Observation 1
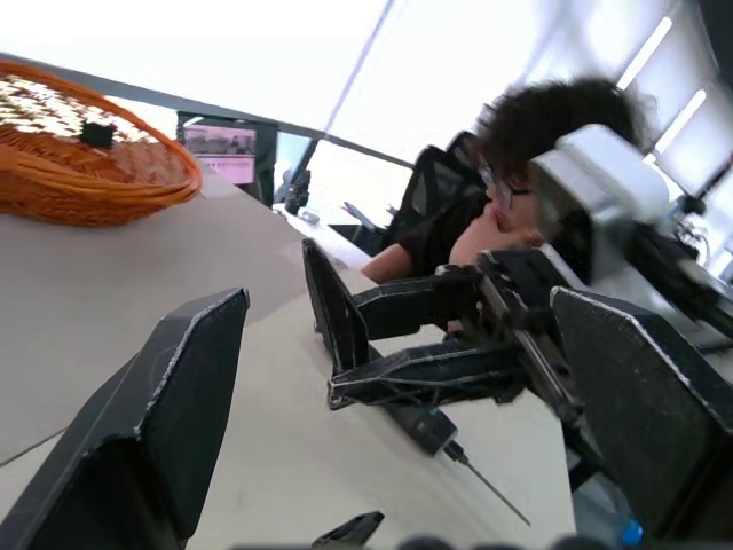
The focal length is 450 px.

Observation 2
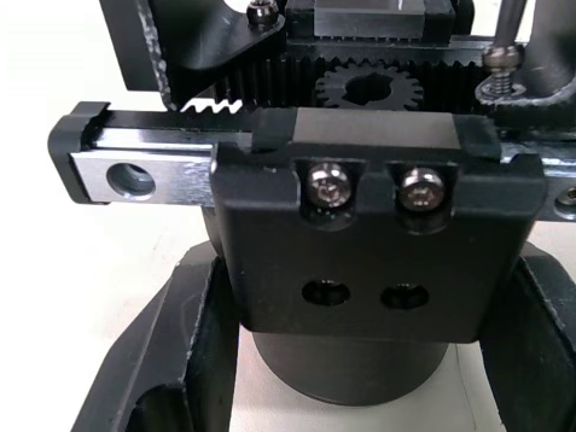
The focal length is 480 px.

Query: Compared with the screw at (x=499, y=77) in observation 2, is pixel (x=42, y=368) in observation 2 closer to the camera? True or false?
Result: false
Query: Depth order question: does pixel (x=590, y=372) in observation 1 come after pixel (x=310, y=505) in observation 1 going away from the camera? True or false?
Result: false
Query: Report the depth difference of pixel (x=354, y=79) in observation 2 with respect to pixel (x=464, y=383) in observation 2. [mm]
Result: -29 mm
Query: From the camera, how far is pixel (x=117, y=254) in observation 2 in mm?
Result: 131 mm
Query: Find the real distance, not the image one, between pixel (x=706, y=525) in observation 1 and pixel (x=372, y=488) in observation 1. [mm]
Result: 332 mm
